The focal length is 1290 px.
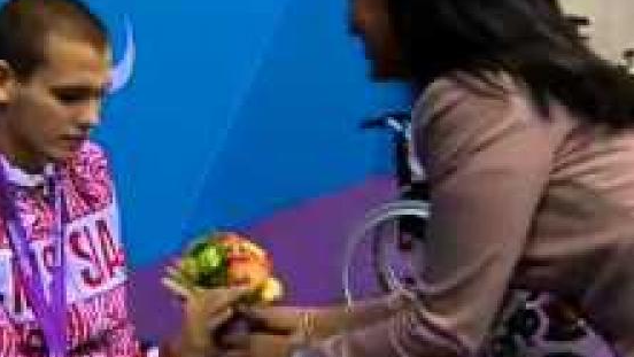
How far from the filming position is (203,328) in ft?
5.30

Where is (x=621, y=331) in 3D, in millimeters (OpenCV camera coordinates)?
(335, 168, 1449)

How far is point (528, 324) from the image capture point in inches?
131

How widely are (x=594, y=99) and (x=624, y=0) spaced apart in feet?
51.1

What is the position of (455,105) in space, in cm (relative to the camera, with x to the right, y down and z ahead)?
(14, -8, 133)

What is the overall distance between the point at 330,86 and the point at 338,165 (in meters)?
0.55

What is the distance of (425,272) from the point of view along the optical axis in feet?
4.63

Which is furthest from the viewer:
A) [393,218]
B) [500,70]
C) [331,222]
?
[331,222]

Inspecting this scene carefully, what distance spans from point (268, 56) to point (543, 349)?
7.26 feet

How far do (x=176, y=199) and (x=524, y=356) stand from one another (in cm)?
153

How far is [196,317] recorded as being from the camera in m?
1.62

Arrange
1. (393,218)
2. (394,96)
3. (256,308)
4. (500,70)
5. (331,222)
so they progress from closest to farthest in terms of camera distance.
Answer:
1. (500,70)
2. (256,308)
3. (393,218)
4. (331,222)
5. (394,96)

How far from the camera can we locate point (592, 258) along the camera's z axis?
55.1 inches

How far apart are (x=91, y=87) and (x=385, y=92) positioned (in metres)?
5.84

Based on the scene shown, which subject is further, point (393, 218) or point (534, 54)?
point (393, 218)

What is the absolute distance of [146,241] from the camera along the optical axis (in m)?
4.20

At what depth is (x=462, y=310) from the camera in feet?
4.50

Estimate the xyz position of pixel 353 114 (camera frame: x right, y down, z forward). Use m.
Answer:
(0.19, -0.34, 6.76)

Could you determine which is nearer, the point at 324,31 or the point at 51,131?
the point at 51,131

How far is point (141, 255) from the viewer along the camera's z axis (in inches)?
164

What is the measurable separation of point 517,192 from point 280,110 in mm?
4165

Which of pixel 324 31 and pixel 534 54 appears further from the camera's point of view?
pixel 324 31

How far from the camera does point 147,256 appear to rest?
4.21 m
